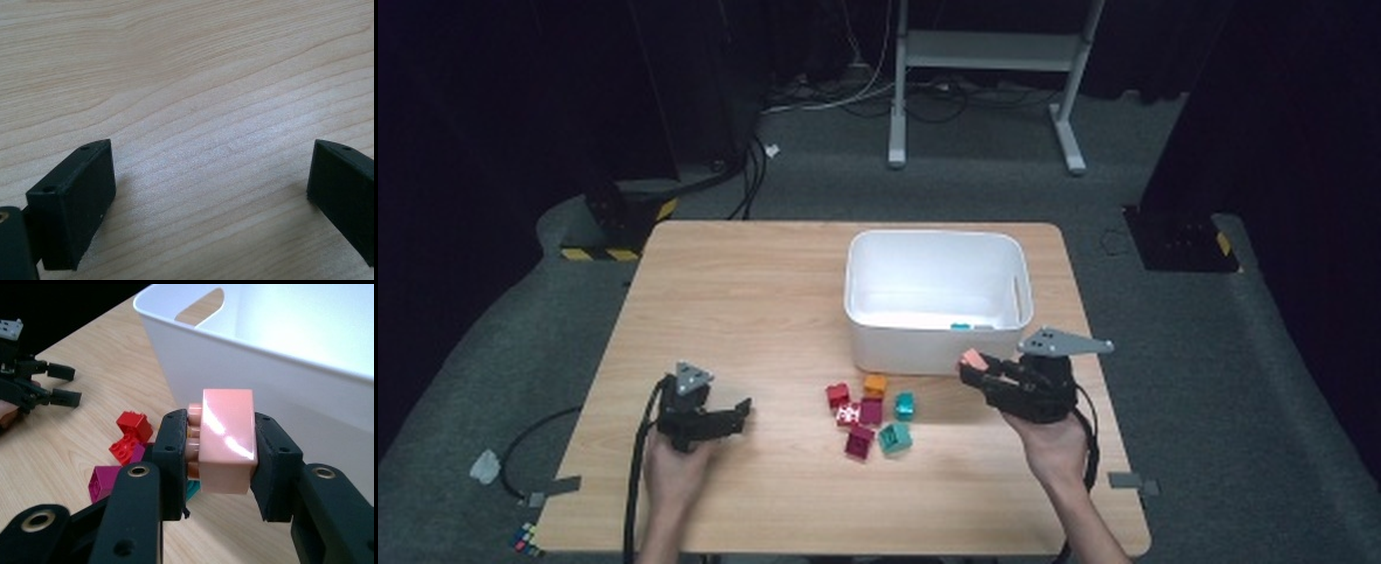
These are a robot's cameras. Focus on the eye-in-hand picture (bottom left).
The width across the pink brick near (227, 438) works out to 0.02m.
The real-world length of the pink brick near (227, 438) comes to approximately 0.04m.
